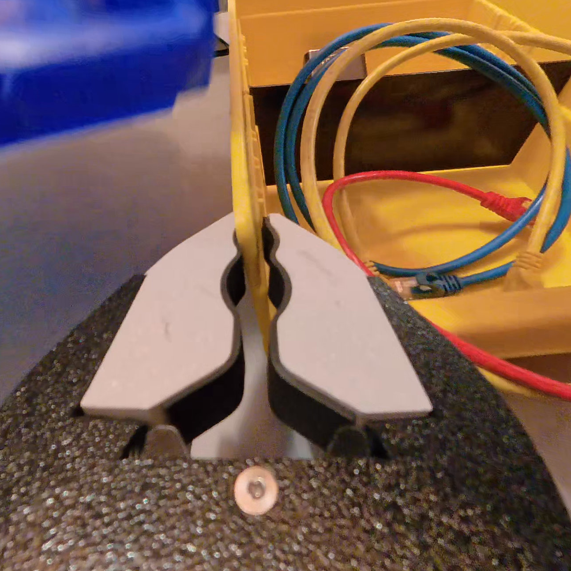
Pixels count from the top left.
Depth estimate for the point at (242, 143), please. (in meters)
0.128

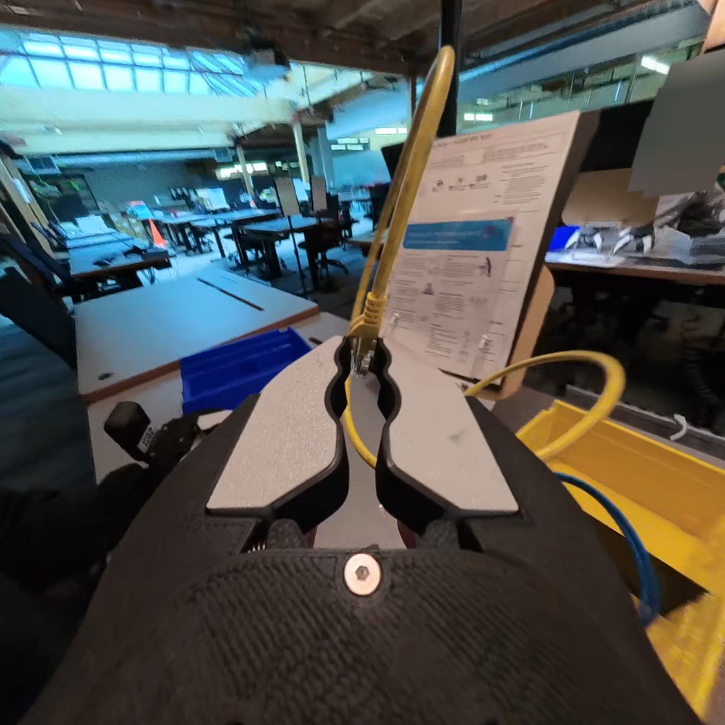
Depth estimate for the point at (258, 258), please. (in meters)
4.900

